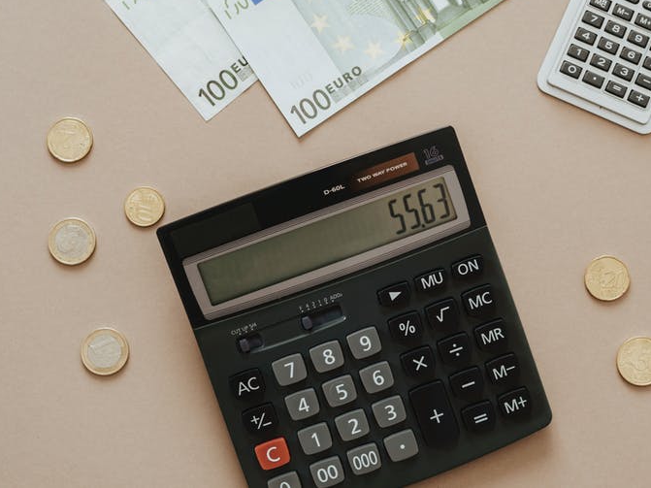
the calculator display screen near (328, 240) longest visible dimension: 5 in
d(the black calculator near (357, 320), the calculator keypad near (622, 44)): 7 in
